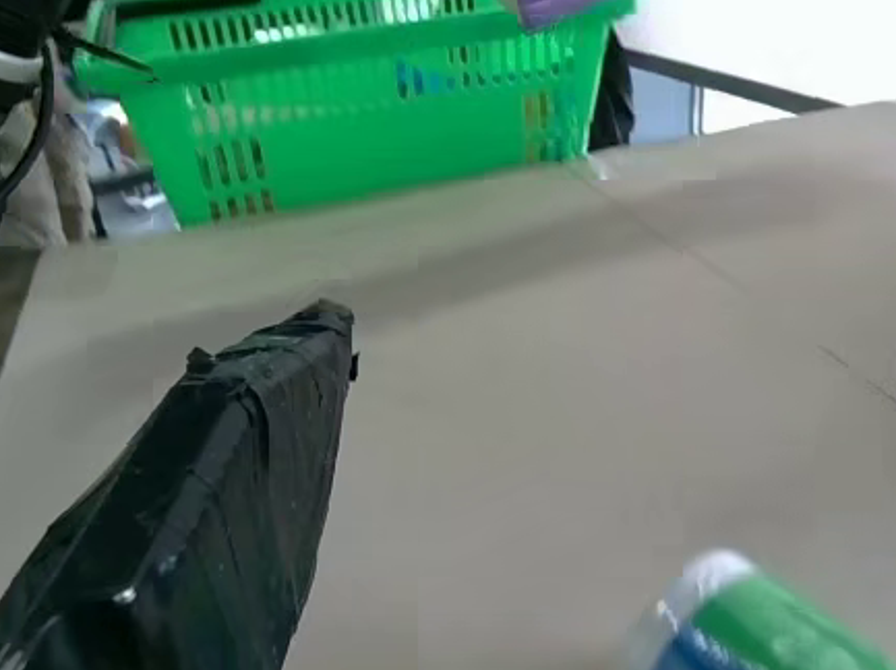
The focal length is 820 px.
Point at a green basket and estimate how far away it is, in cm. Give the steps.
Position in the image: (323, 87)
Edge pixels: (127, 113), (602, 57)
Size in the image = sqrt((602 - 127)^2 + (113 - 57)^2) = 478 px
Real size: about 35.3 cm
Distance from the camera = focal length * real size / size in the image = 820 * 35.3 / 478 = 60.6 cm
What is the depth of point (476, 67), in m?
0.624
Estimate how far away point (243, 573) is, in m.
0.067
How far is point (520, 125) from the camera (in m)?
0.661
